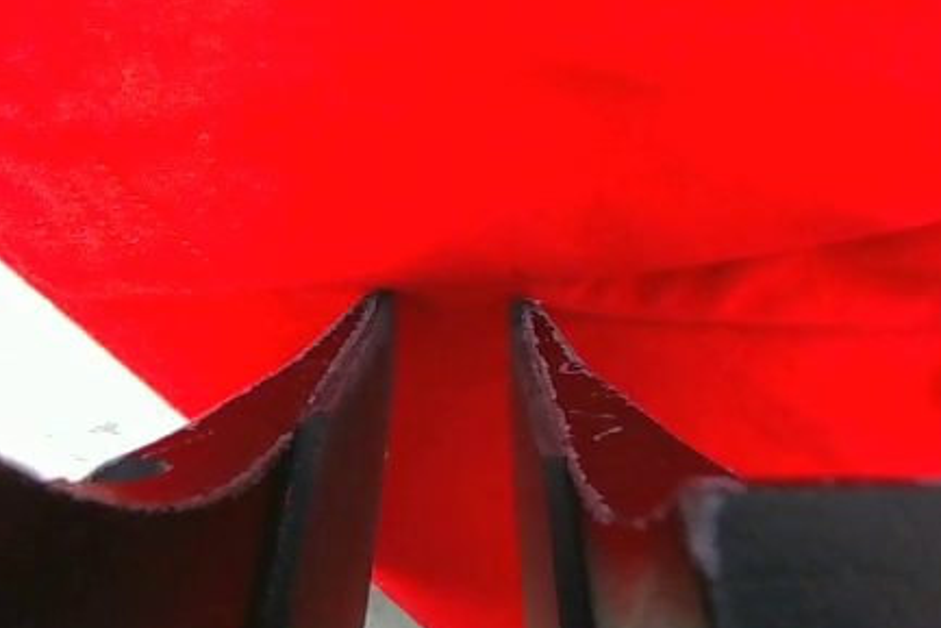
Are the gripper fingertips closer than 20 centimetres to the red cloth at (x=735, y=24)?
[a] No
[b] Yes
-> [b] Yes
